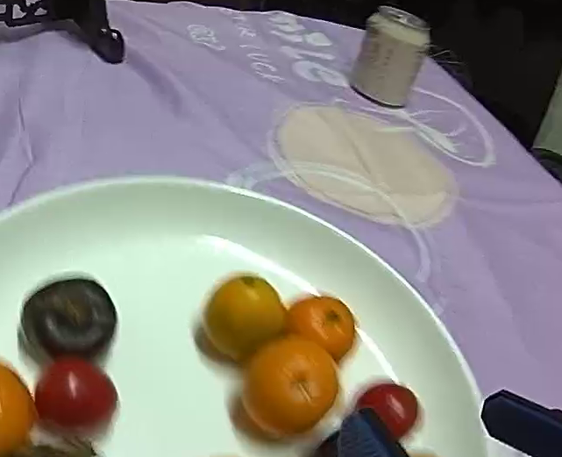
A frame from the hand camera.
How far apart are the surface at (260, 432) and the white plate @ (184, 216) in real space, point to point? Tell me briefly.
About 11.7 cm.
How far apart are the pale drink can @ (392, 55) and the surface at (238, 317) in real space, point to point? Tell me briefly.
About 36.8 cm.
How far apart are the surface at (140, 370) and the surface at (561, 344) in real space, point to point? Tell me briefly.
About 28.5 cm.
How far apart are the surface at (154, 347) and the surface at (430, 5) in real space, point to point? Tell me briefly.
About 122.9 cm.
Which has the lower depth value, the white plate @ (184, 216) or the pale drink can @ (392, 55)? Tell me briefly.
It looks like the white plate is nearer.
